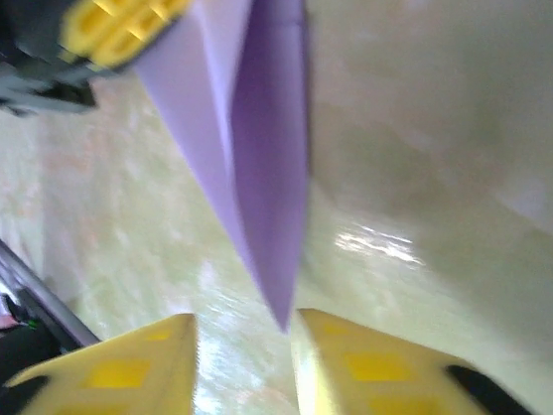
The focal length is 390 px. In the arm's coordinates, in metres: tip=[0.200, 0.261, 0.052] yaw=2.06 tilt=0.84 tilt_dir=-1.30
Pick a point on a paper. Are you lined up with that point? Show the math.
Paper: at (225, 77)
Spot straight below the gripper: (343, 267)
Gap right in the picture ≈ -0.049 m
Gap up in the picture ≈ 0.057 m
Picture right, in the arm's axes = (cos(yaw), sin(yaw)) = (cos(2.06), sin(2.06)) = (-0.470, 0.883)
Picture up, in the arm's axes = (-sin(yaw), cos(yaw)) = (-0.883, -0.470)
Move = gap right × picture right + gap up × picture up = -0.049 × (-0.470, 0.883) + 0.057 × (-0.883, -0.470) = (-0.027, -0.070) m
Goal = tip + move = (0.200, 0.261) + (-0.027, -0.070) = (0.173, 0.191) m
Distance to move = √((-0.027)² + (-0.070)²) = 0.075 m
Lined up (within 0.02 m)? 0.075 ≥ 0.02, so no
